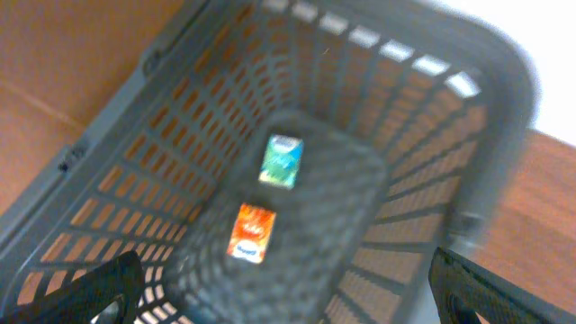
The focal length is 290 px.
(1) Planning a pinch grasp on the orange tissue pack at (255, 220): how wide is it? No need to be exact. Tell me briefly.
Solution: The orange tissue pack at (255, 220) measures 6 centimetres across.
